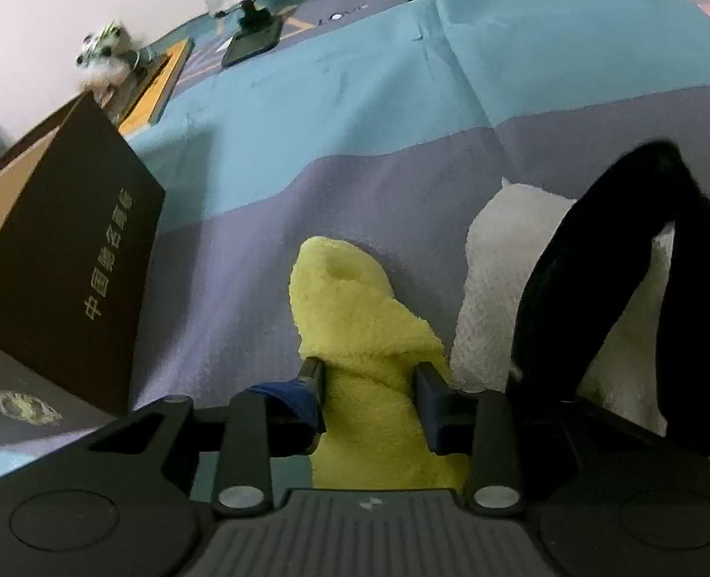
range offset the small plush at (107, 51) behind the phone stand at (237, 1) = 3.4 inches
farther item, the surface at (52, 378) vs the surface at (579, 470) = The surface at (52, 378)
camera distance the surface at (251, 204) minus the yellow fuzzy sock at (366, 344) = 5.4 inches
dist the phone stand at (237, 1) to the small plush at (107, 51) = 9.8 inches
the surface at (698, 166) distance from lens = 6.6 inches
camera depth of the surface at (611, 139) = 7.8 inches
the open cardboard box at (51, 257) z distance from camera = 7.4 inches
